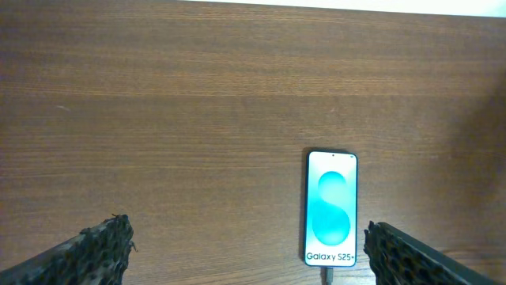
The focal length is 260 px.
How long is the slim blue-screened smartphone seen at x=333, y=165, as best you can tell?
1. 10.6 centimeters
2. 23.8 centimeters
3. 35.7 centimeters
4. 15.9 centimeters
4
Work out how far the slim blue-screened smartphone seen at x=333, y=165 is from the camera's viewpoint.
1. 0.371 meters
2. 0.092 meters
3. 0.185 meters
1
